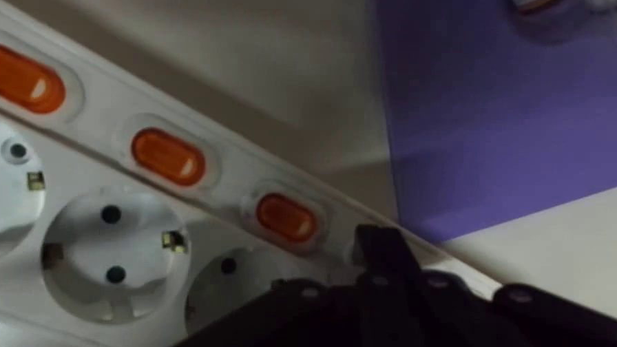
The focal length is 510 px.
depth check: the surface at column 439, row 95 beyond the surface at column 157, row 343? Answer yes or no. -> yes
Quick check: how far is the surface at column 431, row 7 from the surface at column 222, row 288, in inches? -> 5.8 in
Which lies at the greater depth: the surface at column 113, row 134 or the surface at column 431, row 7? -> the surface at column 431, row 7
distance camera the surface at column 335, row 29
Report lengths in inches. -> 8.1 in
